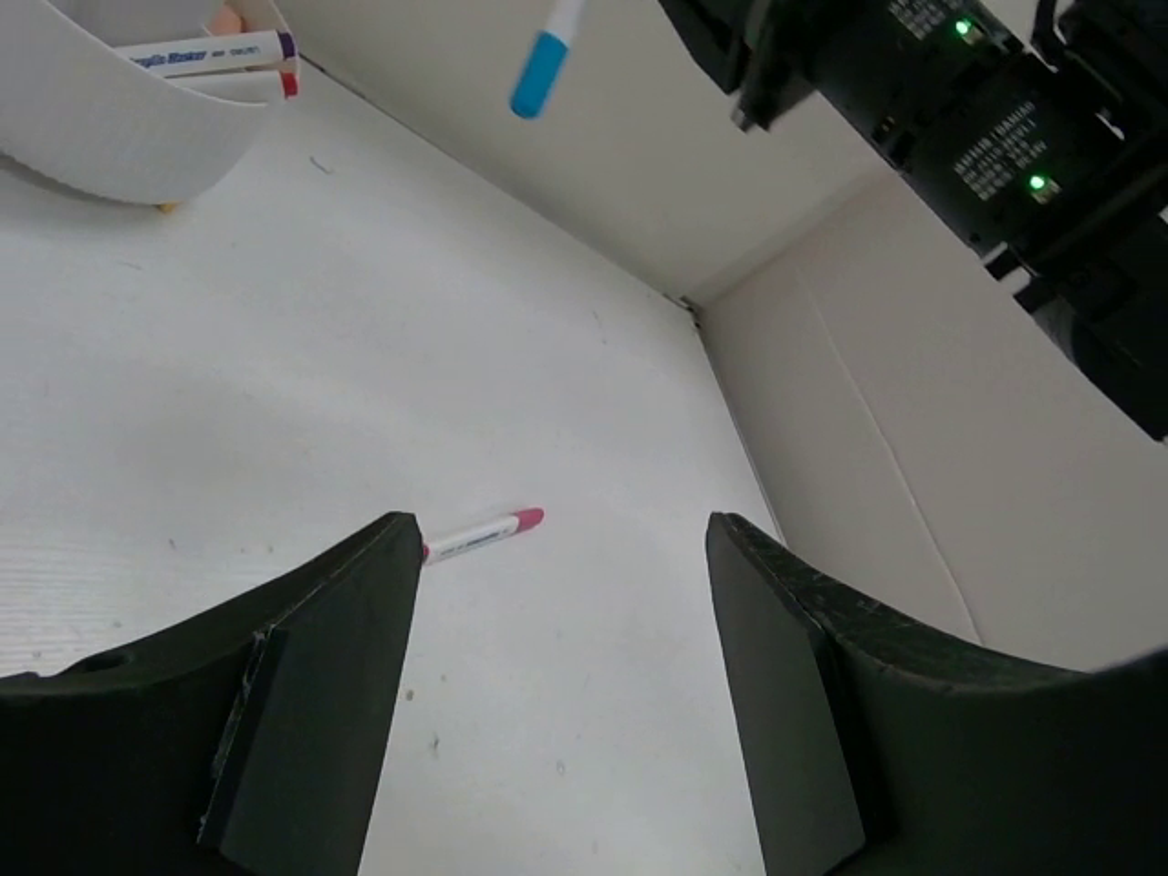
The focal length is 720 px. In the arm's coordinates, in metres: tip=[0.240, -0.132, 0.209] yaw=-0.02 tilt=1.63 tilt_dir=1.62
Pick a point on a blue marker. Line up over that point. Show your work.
Blue marker: pixel (553, 41)
Spot straight below the gripper: (142, 776)
Offset right in the image: about -0.030 m, after correcting for the viewing angle (in raw pixels, the point is right of the landing spot)
Offset up in the image: about 0.199 m
Image right, in the arm's axes = (cos(yaw), sin(yaw)) = (cos(-0.02), sin(-0.02)) = (1.000, -0.020)
Image up, in the arm's axes = (-sin(yaw), cos(yaw)) = (0.020, 1.000)
Move = offset right * image right + offset up * image up = -0.030 * (1.000, -0.020) + 0.199 * (0.020, 1.000) = (-0.026, 0.200) m
Target = tip + move = (0.240, -0.132) + (-0.026, 0.200) = (0.214, 0.068) m
Distance to move = sqrt((-0.026)^2 + 0.200^2) = 0.202 m
Already lined up (within 0.02 m)? 0.202 >= 0.02, so no
